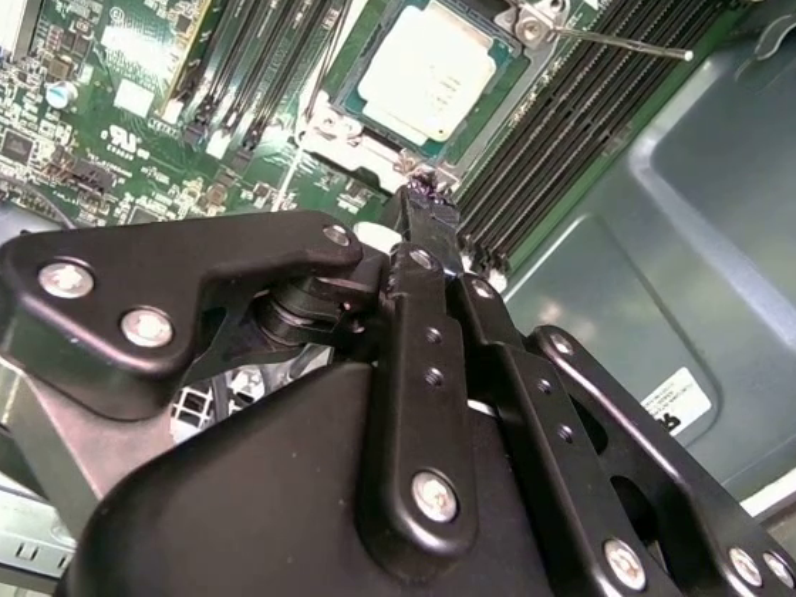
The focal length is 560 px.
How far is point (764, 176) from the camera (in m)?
0.179
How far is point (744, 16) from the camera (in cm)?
20.9
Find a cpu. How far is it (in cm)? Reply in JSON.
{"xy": [429, 64], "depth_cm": 21.2}
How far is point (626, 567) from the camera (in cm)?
6.5
